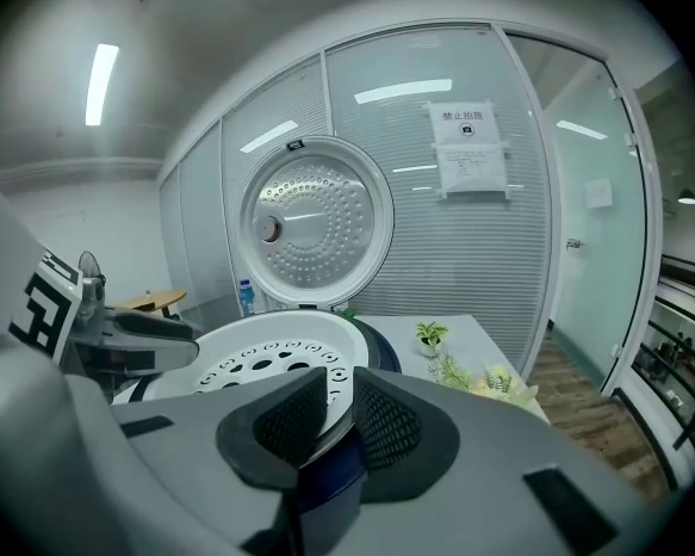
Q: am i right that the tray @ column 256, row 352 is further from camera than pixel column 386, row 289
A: Nope.
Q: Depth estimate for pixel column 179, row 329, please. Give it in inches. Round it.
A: Approximately 7 in.
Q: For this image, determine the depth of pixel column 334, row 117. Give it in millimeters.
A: Approximately 849 mm.
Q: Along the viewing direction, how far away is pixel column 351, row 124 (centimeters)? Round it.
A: Approximately 84 cm.
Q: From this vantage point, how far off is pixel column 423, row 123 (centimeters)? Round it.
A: Approximately 73 cm.
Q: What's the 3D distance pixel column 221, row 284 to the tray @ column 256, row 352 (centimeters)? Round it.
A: Approximately 180 cm.
